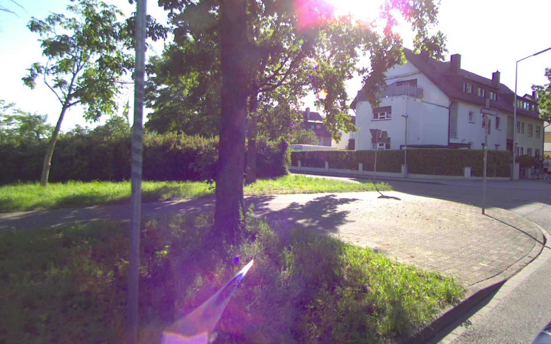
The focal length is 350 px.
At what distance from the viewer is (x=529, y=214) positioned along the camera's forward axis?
31.3ft

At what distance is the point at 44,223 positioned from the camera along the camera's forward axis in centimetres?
561

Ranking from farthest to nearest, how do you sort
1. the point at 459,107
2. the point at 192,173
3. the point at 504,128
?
the point at 504,128
the point at 459,107
the point at 192,173

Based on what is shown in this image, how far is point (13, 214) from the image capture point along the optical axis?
6.84m

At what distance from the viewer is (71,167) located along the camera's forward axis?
15518mm

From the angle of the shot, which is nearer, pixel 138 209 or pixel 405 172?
pixel 138 209

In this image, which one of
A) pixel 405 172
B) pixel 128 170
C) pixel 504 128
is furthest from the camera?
pixel 504 128

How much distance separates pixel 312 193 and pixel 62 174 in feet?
37.2

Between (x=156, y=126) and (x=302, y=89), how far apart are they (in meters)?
14.6

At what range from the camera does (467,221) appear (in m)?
7.75

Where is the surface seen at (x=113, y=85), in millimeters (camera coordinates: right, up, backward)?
(-5802, 2989, -12232)

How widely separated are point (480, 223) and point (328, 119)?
27.7 feet

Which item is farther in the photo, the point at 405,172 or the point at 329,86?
the point at 405,172

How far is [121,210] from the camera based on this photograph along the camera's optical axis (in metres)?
7.50

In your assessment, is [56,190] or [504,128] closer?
[56,190]

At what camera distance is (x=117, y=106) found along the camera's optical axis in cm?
1178

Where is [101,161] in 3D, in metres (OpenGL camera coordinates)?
(-8.27, 0.48, -16.35)

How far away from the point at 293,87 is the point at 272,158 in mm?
7029

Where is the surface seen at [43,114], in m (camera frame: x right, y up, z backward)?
(-23.00, 5.48, -34.02)

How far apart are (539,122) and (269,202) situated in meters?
46.9

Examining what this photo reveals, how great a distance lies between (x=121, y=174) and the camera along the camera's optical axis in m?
17.0

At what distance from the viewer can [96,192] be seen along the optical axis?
9.37 m

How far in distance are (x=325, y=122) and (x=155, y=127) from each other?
44.6 feet
